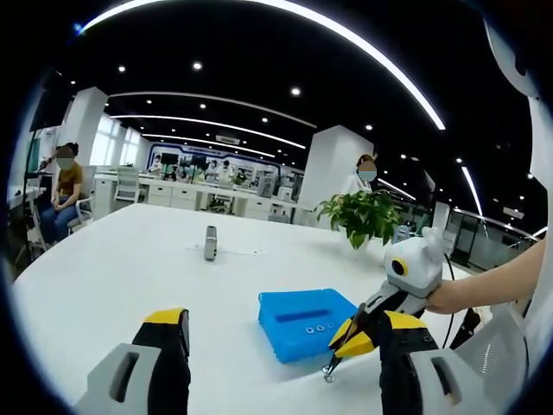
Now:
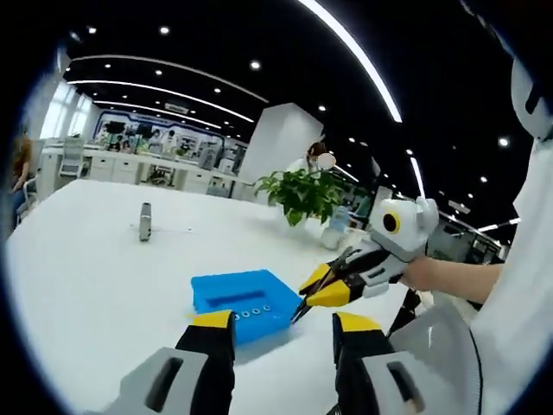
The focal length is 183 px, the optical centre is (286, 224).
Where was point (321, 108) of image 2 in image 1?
[368, 127]
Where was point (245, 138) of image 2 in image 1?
[301, 165]
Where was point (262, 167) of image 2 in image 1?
[320, 192]
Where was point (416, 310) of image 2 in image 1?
[475, 330]
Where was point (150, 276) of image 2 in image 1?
[216, 292]
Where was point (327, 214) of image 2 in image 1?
[388, 235]
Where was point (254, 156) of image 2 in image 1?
[311, 182]
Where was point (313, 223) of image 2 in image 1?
[375, 244]
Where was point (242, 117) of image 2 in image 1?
[294, 144]
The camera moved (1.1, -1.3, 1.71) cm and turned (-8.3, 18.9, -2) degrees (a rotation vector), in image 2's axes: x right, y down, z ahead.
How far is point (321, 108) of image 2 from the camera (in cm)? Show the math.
In image 1: (368, 127)
Lens distortion: too large to triangulate
Depth by eye ≈ 299.6 cm
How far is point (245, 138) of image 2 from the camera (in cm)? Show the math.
In image 1: (301, 165)
Lens distortion: too large to triangulate
Depth by eye ≈ 469.0 cm
